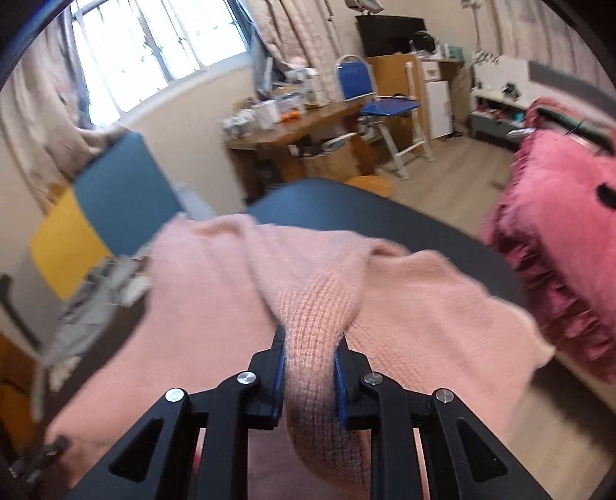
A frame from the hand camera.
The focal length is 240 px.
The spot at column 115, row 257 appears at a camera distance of 76.4 cm.
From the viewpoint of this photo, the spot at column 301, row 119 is 90.3 cm away.
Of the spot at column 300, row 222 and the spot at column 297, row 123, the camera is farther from the spot at column 297, row 123.
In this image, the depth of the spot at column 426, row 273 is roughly 21.2 cm.
